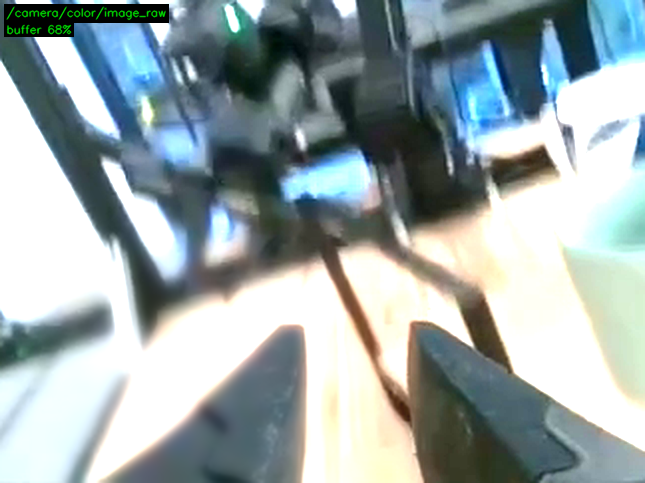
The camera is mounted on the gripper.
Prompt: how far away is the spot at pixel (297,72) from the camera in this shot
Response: Somewhere near 53.9cm.

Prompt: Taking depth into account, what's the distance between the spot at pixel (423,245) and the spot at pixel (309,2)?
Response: Roughly 27.9cm.

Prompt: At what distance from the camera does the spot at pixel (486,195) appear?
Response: Approximately 71.8cm.

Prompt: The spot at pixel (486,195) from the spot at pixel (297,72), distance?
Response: ~28.4cm

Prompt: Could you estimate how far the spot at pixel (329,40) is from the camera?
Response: Maybe 55.3cm.

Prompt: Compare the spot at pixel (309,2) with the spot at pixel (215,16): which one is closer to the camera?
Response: Pretty sure it's the spot at pixel (215,16).

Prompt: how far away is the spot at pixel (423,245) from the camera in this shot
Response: 69.5cm from the camera.

